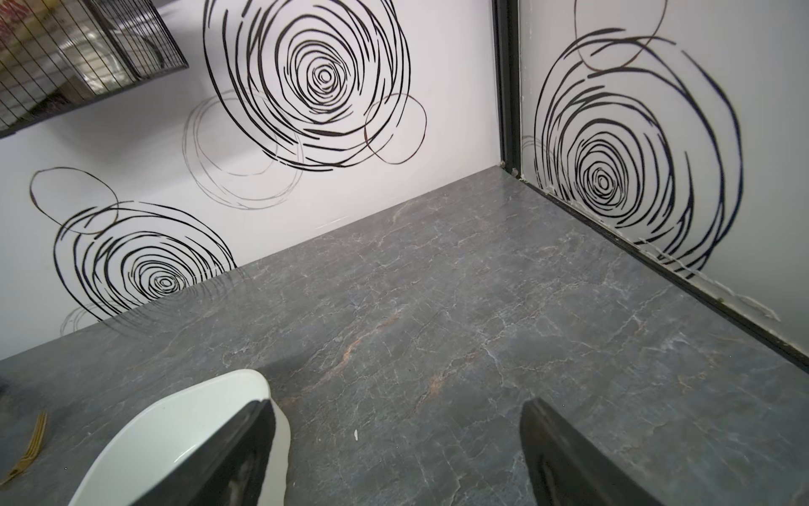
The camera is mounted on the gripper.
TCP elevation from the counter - 17 cm
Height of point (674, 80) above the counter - 14 cm
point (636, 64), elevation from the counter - 16 cm
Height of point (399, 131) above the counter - 11 cm
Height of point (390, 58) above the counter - 22 cm
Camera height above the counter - 26 cm
